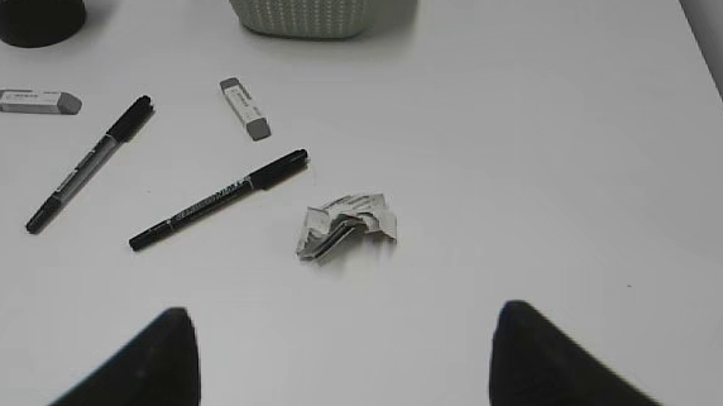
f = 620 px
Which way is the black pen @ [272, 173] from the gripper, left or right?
left

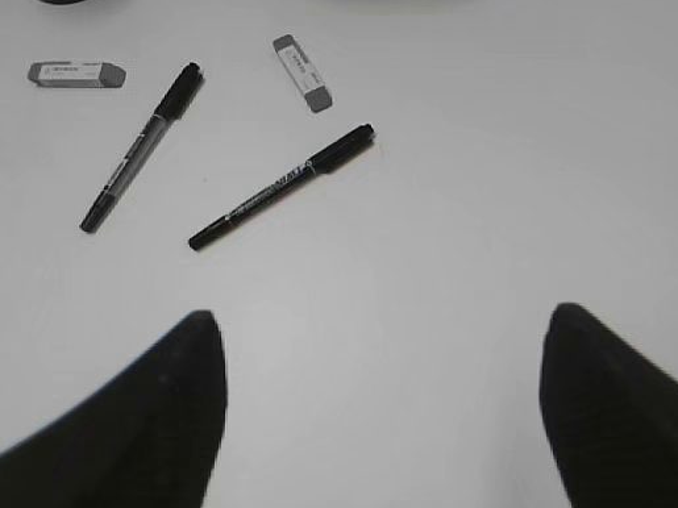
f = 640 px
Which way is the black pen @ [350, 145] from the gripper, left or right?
left

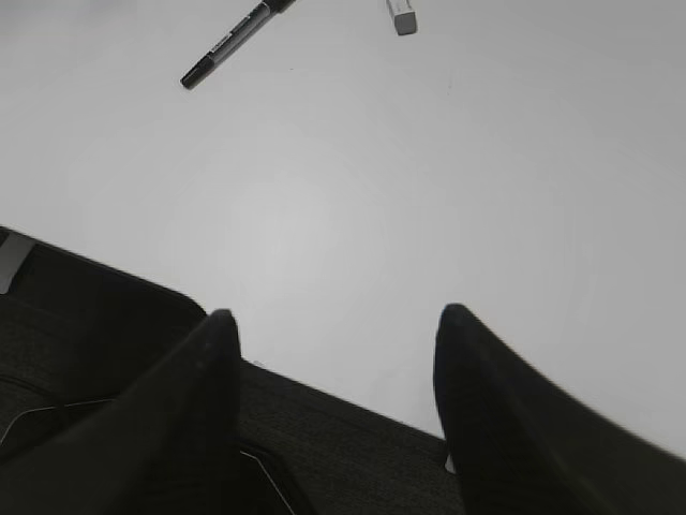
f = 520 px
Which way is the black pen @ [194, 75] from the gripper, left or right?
left

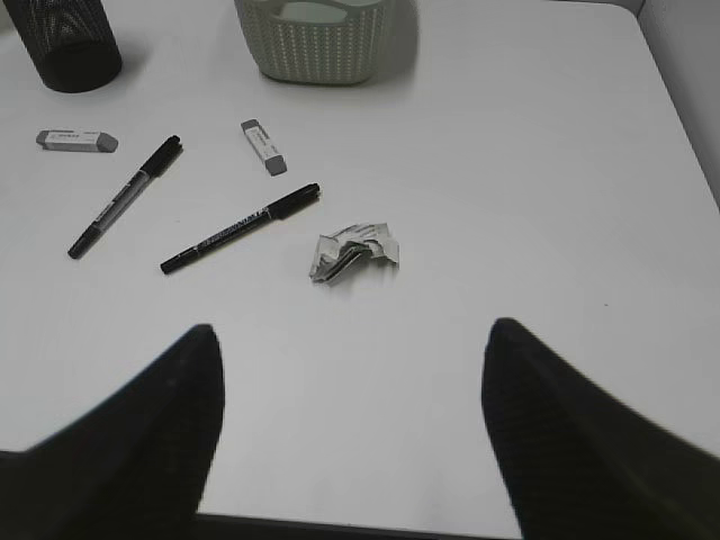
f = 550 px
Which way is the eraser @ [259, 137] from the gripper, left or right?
left

